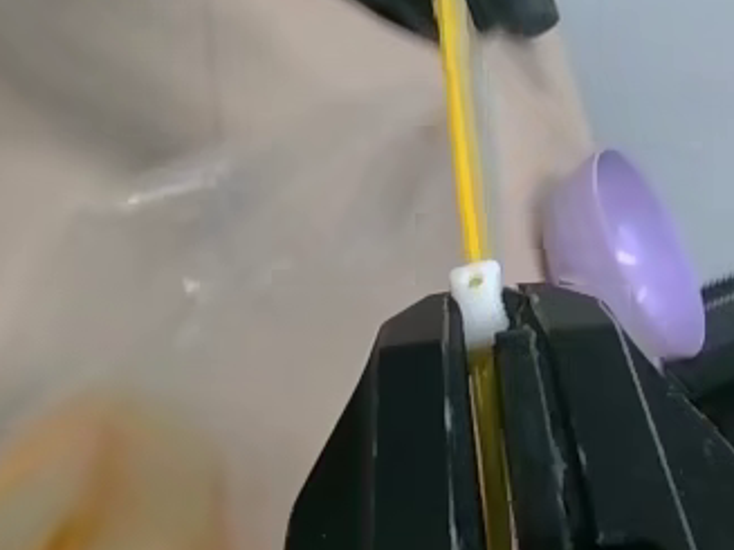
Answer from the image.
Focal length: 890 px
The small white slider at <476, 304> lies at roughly 3.4 in from the camera.
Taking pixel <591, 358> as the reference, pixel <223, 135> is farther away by 9.8 in.
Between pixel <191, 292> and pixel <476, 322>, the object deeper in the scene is pixel <191, 292>.
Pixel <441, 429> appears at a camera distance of 2.7 in.
